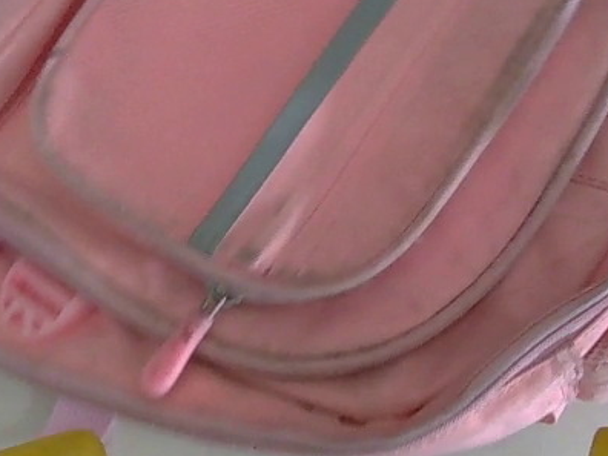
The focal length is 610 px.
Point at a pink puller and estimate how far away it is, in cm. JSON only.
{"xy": [175, 358], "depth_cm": 19.6}
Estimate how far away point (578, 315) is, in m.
0.186
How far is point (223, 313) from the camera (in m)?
0.204
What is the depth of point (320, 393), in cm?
20.2
